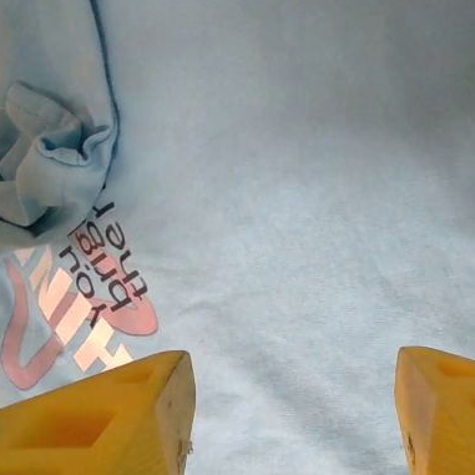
Q: From the tips of the fingers, how far forward along the approach axis is the blue cloth at (x=18, y=180)? Tell me briefly.
A: 121 mm more.
Q: Gripper needs to go left or right to reach the blue cloth at (x=18, y=180)? Tell me briefly.
A: The blue cloth at (x=18, y=180)? left.
